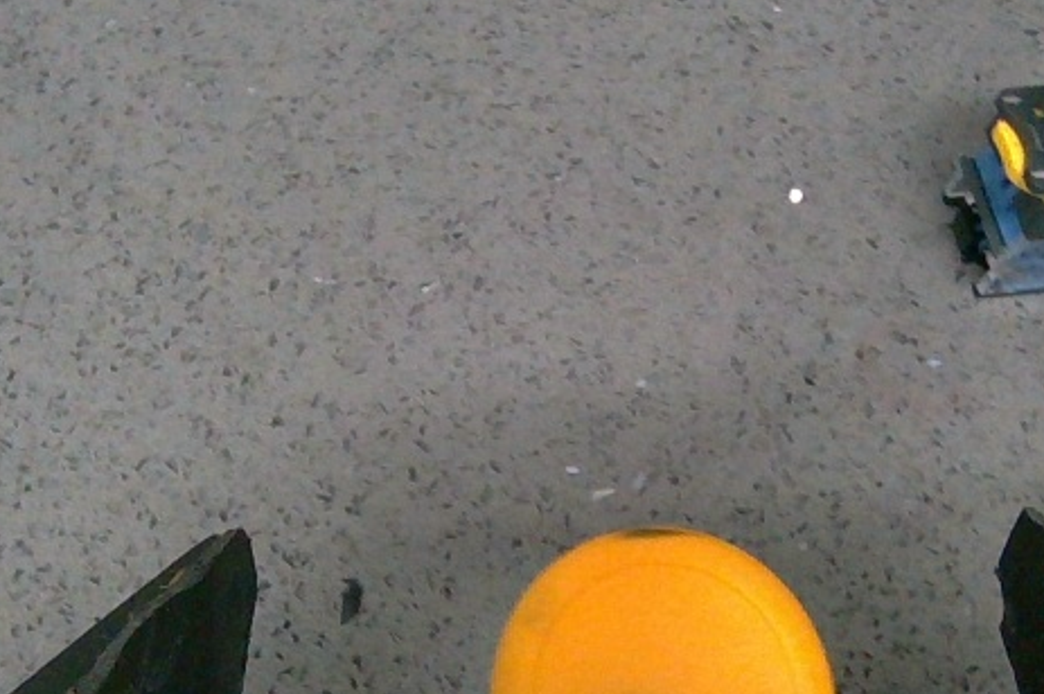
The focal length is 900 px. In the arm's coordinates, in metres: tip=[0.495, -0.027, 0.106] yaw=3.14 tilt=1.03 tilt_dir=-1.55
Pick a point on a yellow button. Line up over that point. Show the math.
Yellow button: at (661, 688)
Spot straight below the gripper: (607, 553)
Error right in the image ≈ 0.005 m
Error up in the image ≈ -0.015 m
Image right, in the arm's axes = (cos(yaw), sin(yaw)) = (cos(3.14), sin(3.14)) = (-1.000, 0.002)
Image up, in the arm's axes = (-sin(yaw), cos(yaw)) = (-0.002, -1.000)
Move = error right × image right + error up × image up = 0.005 × (-1.000, 0.002) + (-0.015) × (-0.002, -1.000) = (-0.005, 0.015) m
New position = tip + move = (0.495, -0.027) + (-0.005, 0.015) = (0.490, -0.012) m
Distance to move = √((-0.005)² + 0.015²) = 0.016 m
Lined up before the move (within 0.02 m)? 0.016 < 0.02, so yes
